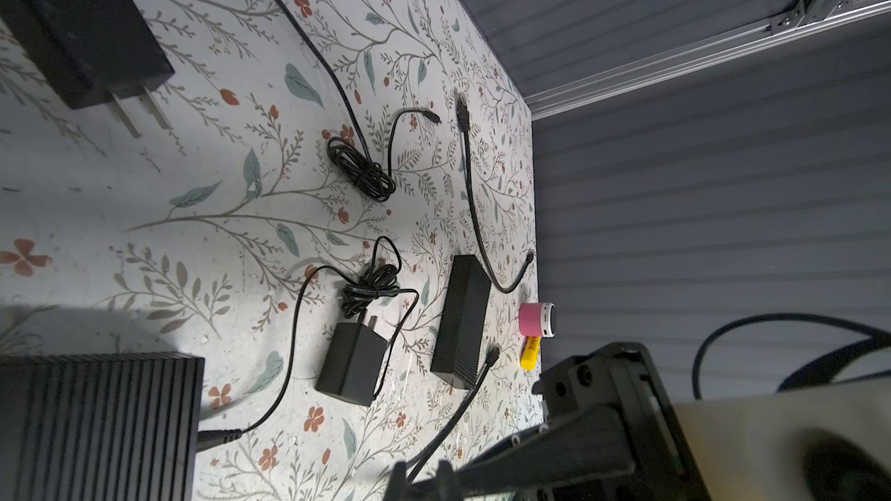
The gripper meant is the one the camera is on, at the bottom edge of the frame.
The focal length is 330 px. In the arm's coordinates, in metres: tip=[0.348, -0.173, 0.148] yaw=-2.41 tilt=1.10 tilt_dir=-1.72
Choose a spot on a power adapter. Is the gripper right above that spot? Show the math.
Power adapter: at (347, 382)
Where the gripper would land: (213, 427)
Offset right in the image ≈ 0.079 m
Offset up in the image ≈ 0.011 m
Image right, in the arm's axes = (cos(yaw), sin(yaw)) = (cos(-2.41), sin(-2.41)) = (-0.744, -0.668)
Image up, in the arm's axes = (-sin(yaw), cos(yaw)) = (0.668, -0.744)
Move = offset right · image right + offset up · image up = 0.079 · (-0.744, -0.668) + 0.011 · (0.668, -0.744) = (-0.051, -0.061) m
Goal = tip + move = (0.348, -0.173) + (-0.051, -0.061) = (0.297, -0.234) m
Distance to move = √((-0.051)² + (-0.061)²) = 0.080 m
Lined up (within 0.02 m)? 0.080 ≥ 0.02, so no
